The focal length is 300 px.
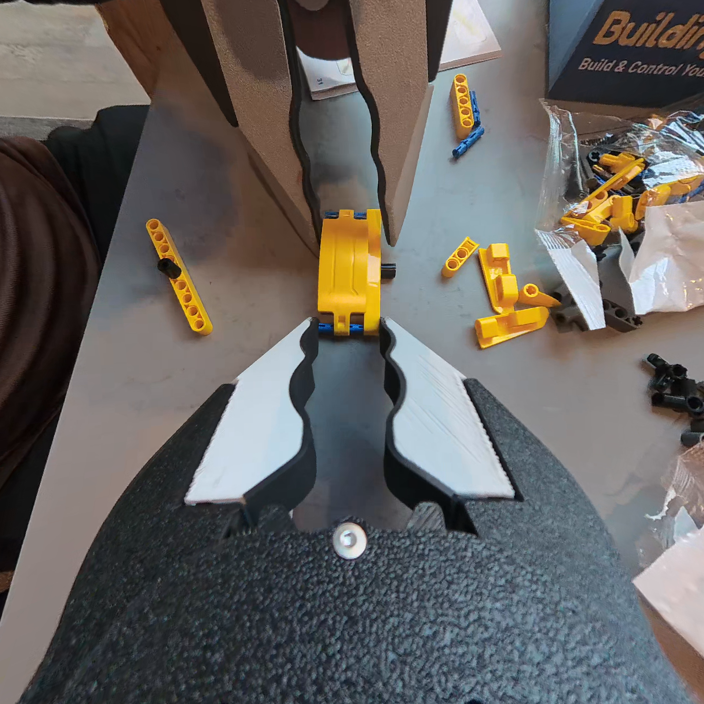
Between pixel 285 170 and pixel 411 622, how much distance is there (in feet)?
0.48

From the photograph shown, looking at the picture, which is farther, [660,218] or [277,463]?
[660,218]

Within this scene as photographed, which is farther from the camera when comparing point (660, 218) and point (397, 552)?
point (660, 218)

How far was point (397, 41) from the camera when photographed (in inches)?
3.99

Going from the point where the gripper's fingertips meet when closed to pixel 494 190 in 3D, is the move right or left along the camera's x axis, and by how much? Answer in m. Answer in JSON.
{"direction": "right", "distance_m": 0.083}

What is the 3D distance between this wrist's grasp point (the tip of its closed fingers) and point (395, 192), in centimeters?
6.4

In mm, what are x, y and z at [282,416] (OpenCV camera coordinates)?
(-19, 18, 82)

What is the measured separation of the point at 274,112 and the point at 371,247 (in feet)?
0.22

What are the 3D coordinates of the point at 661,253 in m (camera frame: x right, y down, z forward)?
(0.136, -0.043, 0.130)

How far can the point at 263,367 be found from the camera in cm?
10.1

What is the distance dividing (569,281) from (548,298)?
12mm

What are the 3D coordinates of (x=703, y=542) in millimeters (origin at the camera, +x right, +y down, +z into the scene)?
(127, 69, 107)

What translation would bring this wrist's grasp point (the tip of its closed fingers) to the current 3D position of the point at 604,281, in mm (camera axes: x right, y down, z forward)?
(135, -24, 5)

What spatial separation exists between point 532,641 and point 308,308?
14.1 centimetres

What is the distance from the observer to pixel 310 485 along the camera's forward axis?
76mm

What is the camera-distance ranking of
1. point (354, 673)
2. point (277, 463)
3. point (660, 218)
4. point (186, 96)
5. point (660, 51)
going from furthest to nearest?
point (186, 96)
point (660, 51)
point (660, 218)
point (277, 463)
point (354, 673)

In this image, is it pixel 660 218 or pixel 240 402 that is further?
pixel 660 218

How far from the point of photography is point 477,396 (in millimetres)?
90

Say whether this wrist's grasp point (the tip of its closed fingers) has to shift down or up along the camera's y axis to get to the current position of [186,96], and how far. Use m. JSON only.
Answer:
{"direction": "up", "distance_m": 0.149}

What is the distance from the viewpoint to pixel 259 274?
0.16m

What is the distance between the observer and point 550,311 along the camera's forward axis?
0.505ft

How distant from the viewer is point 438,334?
15.3 cm

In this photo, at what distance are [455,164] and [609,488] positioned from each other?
18.7 cm

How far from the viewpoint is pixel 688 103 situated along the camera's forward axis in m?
0.16

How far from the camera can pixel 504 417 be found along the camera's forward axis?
3.25 inches

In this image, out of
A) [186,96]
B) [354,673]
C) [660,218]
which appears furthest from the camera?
[186,96]

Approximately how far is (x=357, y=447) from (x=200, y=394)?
3.26 inches
